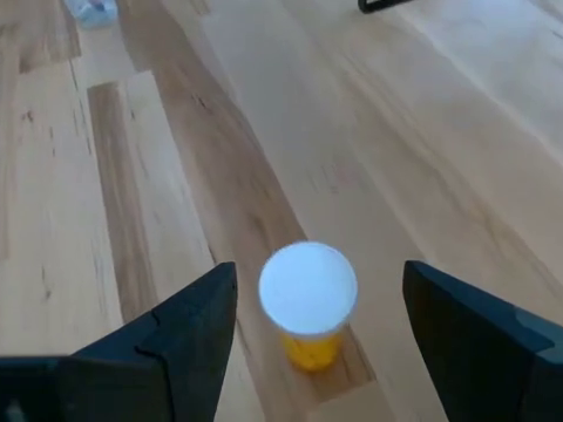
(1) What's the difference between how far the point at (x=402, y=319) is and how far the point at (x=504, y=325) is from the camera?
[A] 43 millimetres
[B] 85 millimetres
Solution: B
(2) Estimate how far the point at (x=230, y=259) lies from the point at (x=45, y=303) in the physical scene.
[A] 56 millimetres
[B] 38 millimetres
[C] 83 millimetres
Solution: C
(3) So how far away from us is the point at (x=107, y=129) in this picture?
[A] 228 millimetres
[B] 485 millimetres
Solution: A
